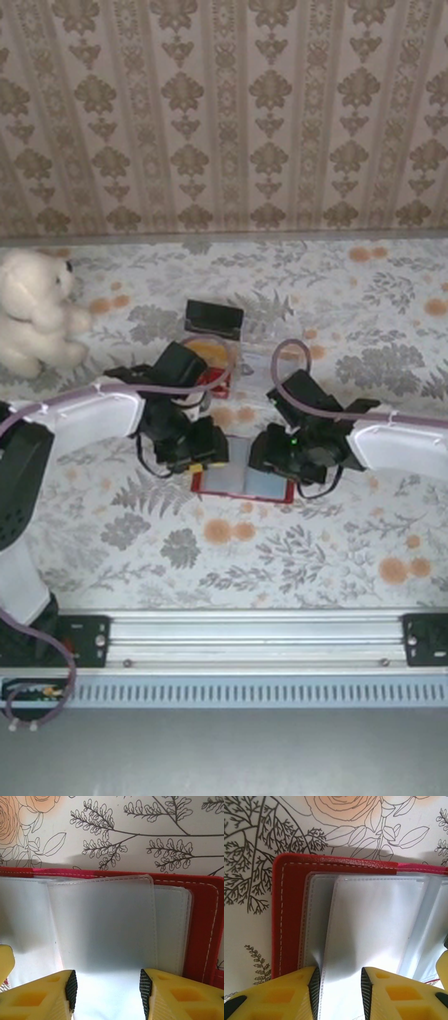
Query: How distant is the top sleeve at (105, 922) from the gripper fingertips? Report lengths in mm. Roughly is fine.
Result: I estimate 29 mm.
